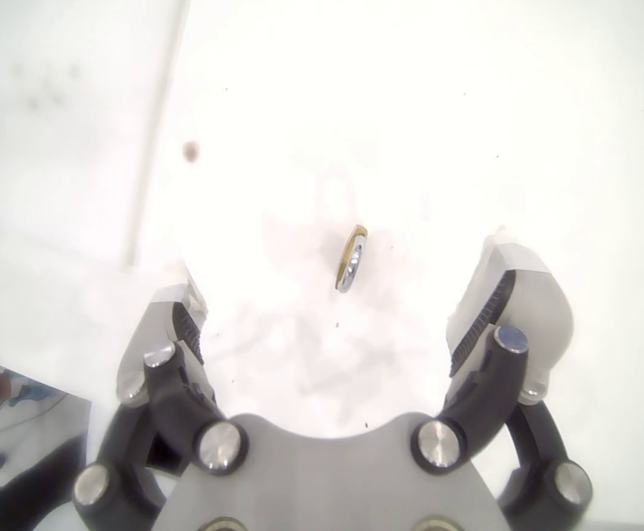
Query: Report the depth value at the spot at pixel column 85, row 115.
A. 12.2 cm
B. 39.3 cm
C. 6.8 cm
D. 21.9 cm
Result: D
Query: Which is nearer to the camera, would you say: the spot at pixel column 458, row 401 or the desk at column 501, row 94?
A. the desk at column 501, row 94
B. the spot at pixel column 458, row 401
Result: B
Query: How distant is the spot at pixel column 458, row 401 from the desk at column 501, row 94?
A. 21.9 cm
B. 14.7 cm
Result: A
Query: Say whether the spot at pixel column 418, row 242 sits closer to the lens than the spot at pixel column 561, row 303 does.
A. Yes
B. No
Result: B
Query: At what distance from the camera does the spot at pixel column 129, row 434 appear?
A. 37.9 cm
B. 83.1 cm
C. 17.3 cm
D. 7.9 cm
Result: D
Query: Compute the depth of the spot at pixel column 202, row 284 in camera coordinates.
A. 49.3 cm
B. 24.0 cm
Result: B
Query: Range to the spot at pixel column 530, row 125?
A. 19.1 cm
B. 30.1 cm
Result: A
